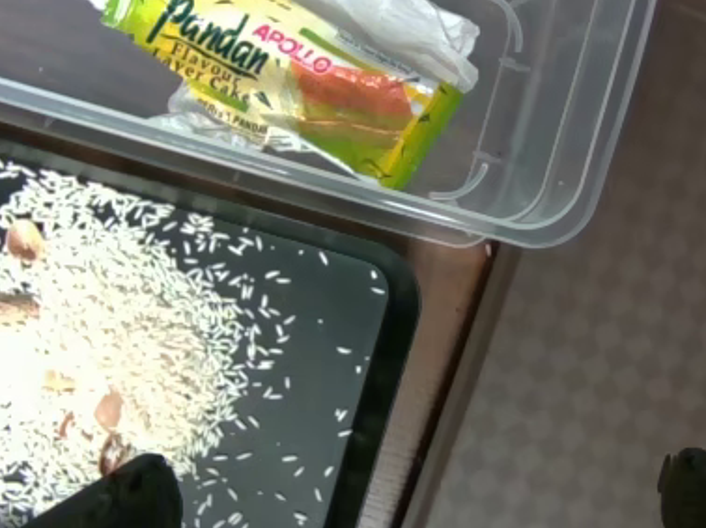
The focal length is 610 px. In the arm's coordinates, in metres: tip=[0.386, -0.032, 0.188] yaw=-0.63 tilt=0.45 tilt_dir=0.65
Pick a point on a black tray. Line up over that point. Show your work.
Black tray: at (355, 316)
Spot straight below the gripper: (355, 329)
Gap right in the picture ≈ 0.000 m
Gap up in the picture ≈ 0.006 m
Picture right, in the arm's axes = (cos(yaw), sin(yaw)) = (cos(-0.63), sin(-0.63)) = (0.808, -0.589)
Picture up, in the arm's axes = (-sin(yaw), cos(yaw)) = (0.589, 0.808)
Move = gap right × picture right + gap up × picture up = 0.000 × (0.808, -0.589) + 0.006 × (0.589, 0.808) = (0.004, 0.005) m
Goal = tip + move = (0.386, -0.032) + (0.004, 0.005) = (0.390, -0.027) m
Distance to move = √(0.004² + 0.005²) = 0.006 m
Lined up before the move (within 0.02 m)? 0.006 < 0.02, so yes
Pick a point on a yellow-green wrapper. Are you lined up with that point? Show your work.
Yellow-green wrapper: at (275, 69)
Spot straight below the gripper: (355, 329)
Gap right in the picture ≈ -0.036 m
Gap up in the picture ≈ 0.110 m
Picture right, in the arm's axes = (cos(yaw), sin(yaw)) = (cos(-0.63), sin(-0.63)) = (0.808, -0.589)
Picture up, in the arm's axes = (-sin(yaw), cos(yaw)) = (0.589, 0.808)
Move = gap right × picture right + gap up × picture up = -0.036 × (0.808, -0.589) + 0.110 × (0.589, 0.808) = (0.036, 0.110) m
Goal = tip + move = (0.386, -0.032) + (0.036, 0.110) = (0.422, 0.078) m
Distance to move = √(0.036² + 0.110²) = 0.116 m
Lined up (within 0.02 m)? 0.116 ≥ 0.02, so no
